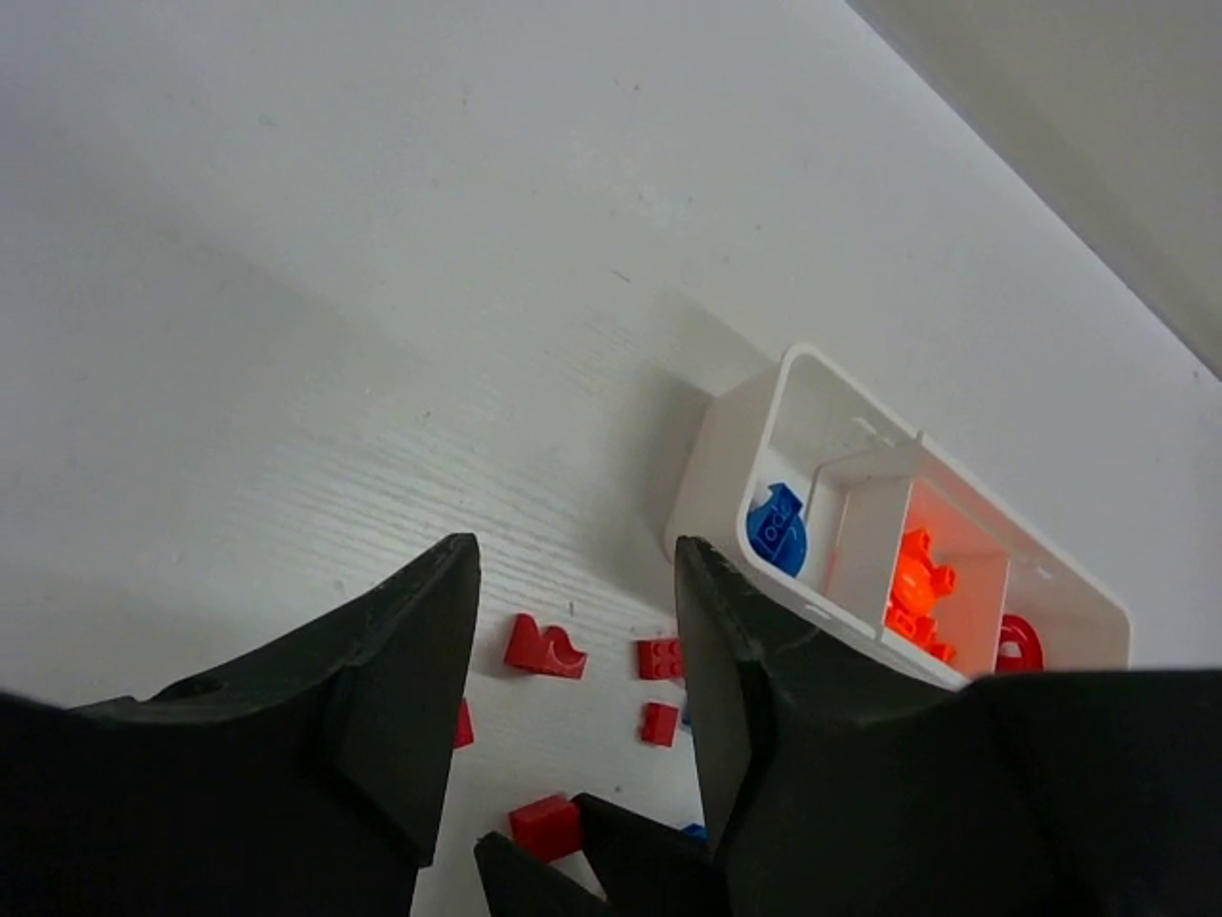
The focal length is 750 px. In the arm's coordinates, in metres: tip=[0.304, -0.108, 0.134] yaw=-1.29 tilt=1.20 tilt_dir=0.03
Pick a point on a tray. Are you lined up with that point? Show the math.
Tray: pixel (737, 459)
Going straight down, the gripper lands at: (395, 593)
Error right in the picture ≈ 0.117 m
Error up in the picture ≈ 0.053 m
Picture right, in the arm's axes = (cos(yaw), sin(yaw)) = (cos(-1.29), sin(-1.29)) = (0.277, -0.961)
Picture up, in the arm's axes = (-sin(yaw), cos(yaw)) = (0.961, 0.277)
Move = error right * picture right + error up * picture up = 0.117 * (0.277, -0.961) + 0.053 * (0.961, 0.277) = (0.083, -0.098) m
Goal = tip + move = (0.304, -0.108) + (0.083, -0.098) = (0.387, -0.206) m
Distance to move = sqrt(0.083^2 + (-0.098)^2) = 0.128 m
Lined up (within 0.02 m)? 0.128 >= 0.02, so no
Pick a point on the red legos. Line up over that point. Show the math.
Red legos: pixel (545, 648)
Going straight down, the gripper lands at: (395, 593)
Error right in the picture ≈ 0.050 m
Error up in the picture ≈ -0.019 m
Picture right, in the arm's axes = (cos(yaw), sin(yaw)) = (cos(-1.29), sin(-1.29)) = (0.277, -0.961)
Picture up, in the arm's axes = (-sin(yaw), cos(yaw)) = (0.961, 0.277)
Move = error right * picture right + error up * picture up = 0.050 * (0.277, -0.961) + (-0.019) * (0.961, 0.277) = (-0.004, -0.053) m
Goal = tip + move = (0.304, -0.108) + (-0.004, -0.053) = (0.300, -0.161) m
Distance to move = sqrt((-0.004)^2 + (-0.053)^2) = 0.053 m
Already lined up (within 0.02 m)? 0.053 >= 0.02, so no
